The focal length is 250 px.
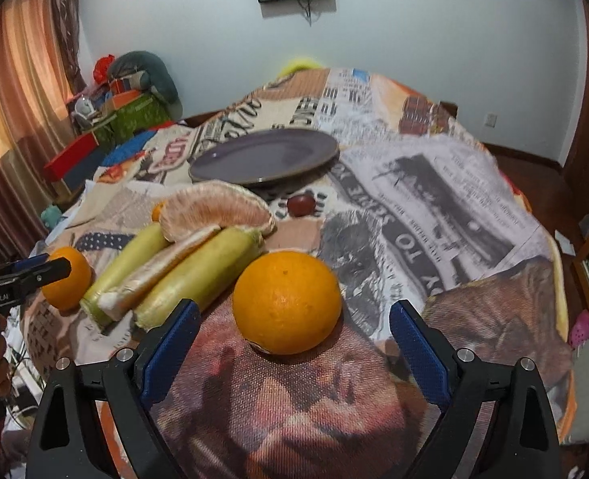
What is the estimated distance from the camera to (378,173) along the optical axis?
0.261 metres

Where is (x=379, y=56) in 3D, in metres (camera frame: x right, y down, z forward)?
(0.482, -1.036, 1.076)

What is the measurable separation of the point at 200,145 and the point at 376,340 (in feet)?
1.334

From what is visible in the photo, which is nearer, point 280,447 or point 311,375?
point 280,447

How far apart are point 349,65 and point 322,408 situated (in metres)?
1.541

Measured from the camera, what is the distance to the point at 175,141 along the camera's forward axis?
389 millimetres

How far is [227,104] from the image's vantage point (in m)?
1.461

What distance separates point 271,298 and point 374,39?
1509mm

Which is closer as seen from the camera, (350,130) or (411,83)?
(350,130)

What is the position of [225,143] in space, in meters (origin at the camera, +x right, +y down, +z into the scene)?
(-0.107, -0.148, 0.359)

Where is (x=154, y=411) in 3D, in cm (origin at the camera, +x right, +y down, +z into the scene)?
(-8.4, 10.5, 10.6)

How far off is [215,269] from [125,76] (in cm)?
183.5

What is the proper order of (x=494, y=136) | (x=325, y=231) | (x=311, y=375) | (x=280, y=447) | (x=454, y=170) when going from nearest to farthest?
(x=280, y=447) → (x=311, y=375) → (x=325, y=231) → (x=454, y=170) → (x=494, y=136)

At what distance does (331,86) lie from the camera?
515mm

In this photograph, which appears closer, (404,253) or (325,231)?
(404,253)

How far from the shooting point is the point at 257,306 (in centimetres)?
12.4

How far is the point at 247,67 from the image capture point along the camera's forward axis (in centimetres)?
124.9

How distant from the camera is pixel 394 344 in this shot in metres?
0.132

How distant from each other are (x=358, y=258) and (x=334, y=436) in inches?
4.93

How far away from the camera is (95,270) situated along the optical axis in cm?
20.6

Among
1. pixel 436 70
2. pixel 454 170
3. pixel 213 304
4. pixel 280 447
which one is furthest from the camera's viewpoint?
pixel 436 70

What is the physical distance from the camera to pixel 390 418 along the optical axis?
10.0 cm

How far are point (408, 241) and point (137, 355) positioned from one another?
19.3 cm
